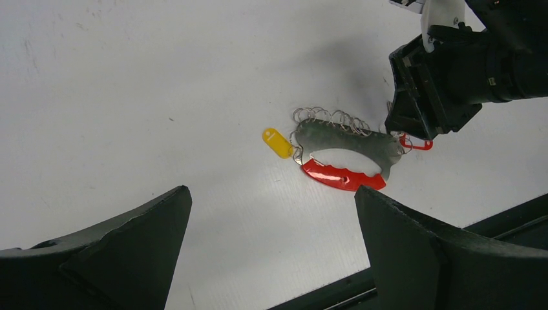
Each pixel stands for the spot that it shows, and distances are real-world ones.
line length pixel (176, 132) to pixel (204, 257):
17.0 centimetres.
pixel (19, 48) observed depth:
38.3 centimetres.
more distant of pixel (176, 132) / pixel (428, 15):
Pixel (176, 132).
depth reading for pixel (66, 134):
37.2 centimetres.
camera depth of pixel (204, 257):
36.1 centimetres.
